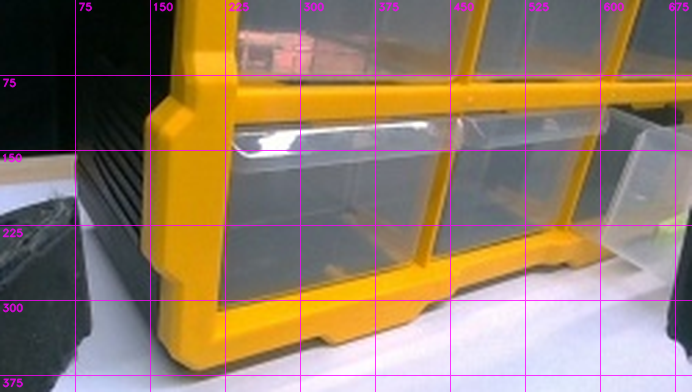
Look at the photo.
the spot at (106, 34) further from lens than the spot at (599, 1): nope
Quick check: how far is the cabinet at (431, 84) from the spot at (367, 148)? approximately 4.6 centimetres
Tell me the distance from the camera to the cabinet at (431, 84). approximately 26.5 centimetres
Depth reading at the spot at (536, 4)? approximately 28.6 centimetres
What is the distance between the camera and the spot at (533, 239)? approximately 36.4 centimetres
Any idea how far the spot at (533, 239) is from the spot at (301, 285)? approximately 16.2 centimetres
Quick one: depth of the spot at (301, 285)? approximately 27.1 centimetres
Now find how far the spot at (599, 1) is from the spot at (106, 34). approximately 24.6 centimetres
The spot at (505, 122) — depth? approximately 29.5 centimetres
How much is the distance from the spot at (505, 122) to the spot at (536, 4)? approximately 5.8 centimetres
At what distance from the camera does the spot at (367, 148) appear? approximately 24.5 centimetres
